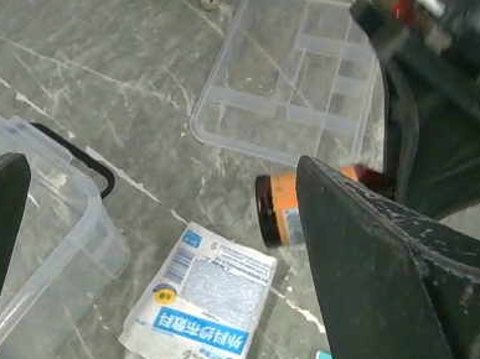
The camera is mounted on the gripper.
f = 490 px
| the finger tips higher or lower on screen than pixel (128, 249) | higher |
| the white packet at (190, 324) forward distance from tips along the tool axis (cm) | 3 |
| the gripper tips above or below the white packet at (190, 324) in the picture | above |
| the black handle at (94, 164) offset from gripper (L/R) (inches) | left: 3 |
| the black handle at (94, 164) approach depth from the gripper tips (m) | 0.18 |
